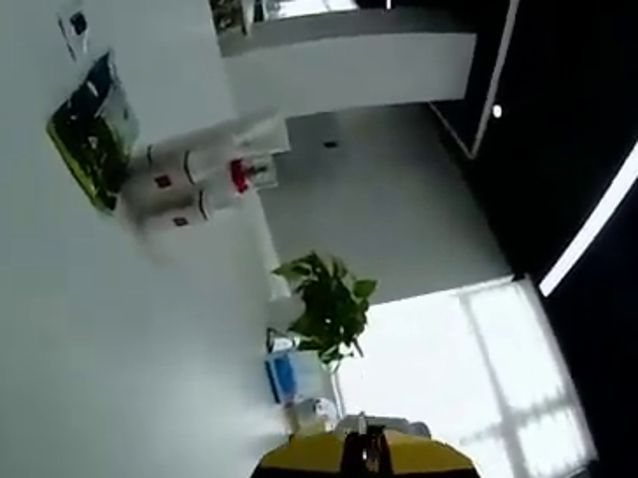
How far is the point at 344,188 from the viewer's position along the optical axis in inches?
129.93

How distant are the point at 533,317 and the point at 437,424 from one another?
1181 mm

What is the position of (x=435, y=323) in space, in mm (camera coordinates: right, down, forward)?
(866, 629, 2624)

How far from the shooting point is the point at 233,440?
1.713ft

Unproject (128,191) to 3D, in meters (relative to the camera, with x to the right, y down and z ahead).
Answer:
(-0.202, -0.052, 0.354)

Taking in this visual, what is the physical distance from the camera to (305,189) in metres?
3.30

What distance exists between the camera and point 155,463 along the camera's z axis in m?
0.28

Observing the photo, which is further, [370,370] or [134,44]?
[370,370]

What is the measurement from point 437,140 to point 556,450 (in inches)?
122.50

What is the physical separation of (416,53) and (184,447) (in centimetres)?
300.9

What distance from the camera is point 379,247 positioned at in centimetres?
296.8

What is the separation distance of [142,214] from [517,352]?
109.72 inches

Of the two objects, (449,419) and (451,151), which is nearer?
(449,419)

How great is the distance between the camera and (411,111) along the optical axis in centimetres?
390.7

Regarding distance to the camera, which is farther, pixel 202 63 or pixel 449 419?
pixel 449 419

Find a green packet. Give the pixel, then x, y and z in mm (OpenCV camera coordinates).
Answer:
[93, 130], at (-213, -103, 290)

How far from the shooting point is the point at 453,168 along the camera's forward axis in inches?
134.49

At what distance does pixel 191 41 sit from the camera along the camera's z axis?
690mm

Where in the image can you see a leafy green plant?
(328,303)

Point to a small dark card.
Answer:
[76, 28]
